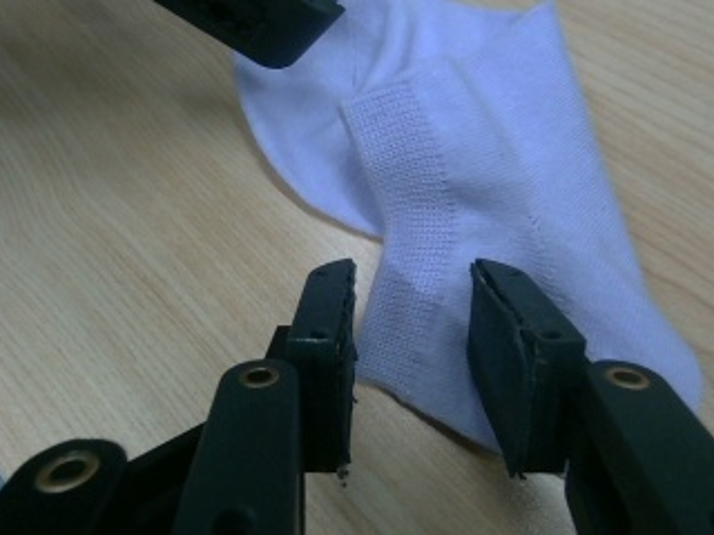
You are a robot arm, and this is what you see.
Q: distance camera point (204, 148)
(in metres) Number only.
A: 0.140
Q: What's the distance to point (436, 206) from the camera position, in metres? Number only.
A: 0.111
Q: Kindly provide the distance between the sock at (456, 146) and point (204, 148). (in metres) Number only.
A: 0.074
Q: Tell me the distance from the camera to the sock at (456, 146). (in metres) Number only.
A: 0.106
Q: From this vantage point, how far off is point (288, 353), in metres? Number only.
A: 0.071
